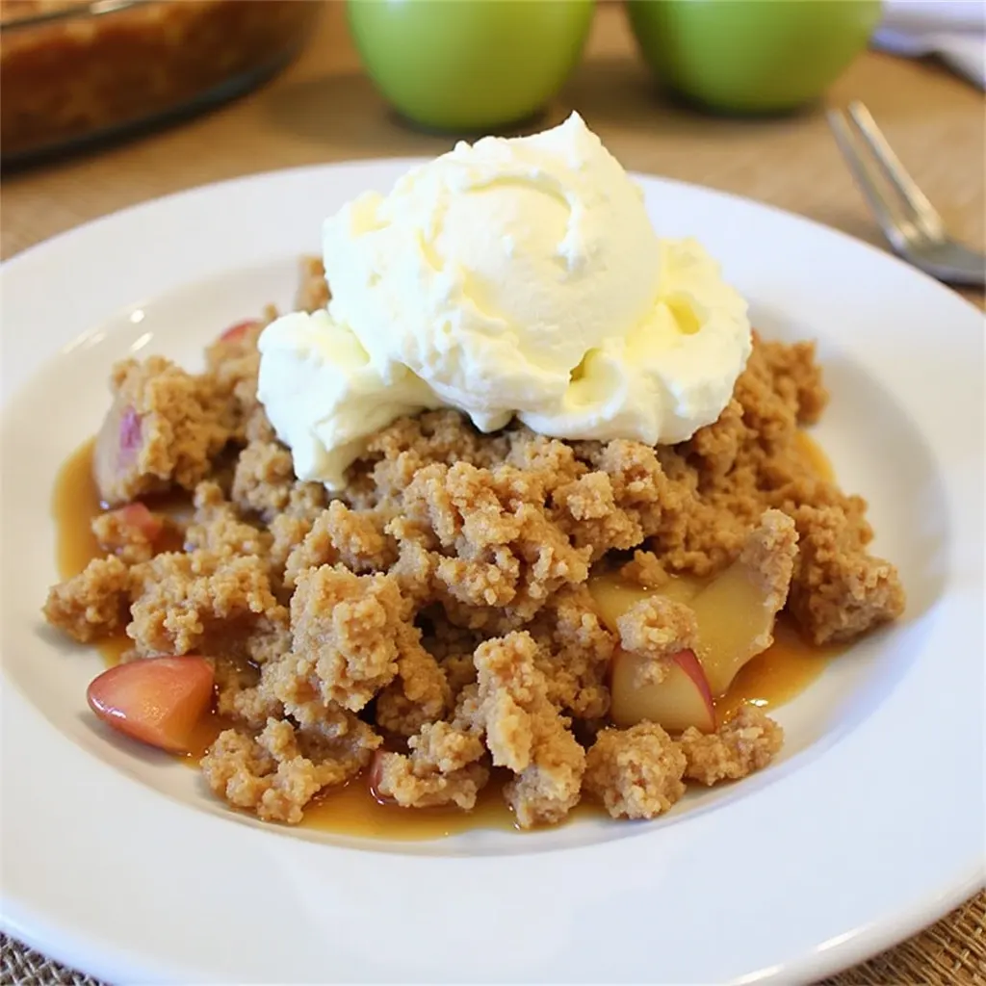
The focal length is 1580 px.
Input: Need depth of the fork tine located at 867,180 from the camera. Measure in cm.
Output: 37.0 cm, roughly.
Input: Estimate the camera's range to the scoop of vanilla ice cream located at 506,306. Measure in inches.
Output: Approximately 9.9 in.
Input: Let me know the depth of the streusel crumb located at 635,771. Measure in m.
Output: Roughly 0.229 m.
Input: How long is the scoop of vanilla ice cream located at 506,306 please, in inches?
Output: around 3.0 in
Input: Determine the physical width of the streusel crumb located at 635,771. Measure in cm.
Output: 1.4 cm
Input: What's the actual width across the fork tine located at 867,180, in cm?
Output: The fork tine located at 867,180: about 0.4 cm.
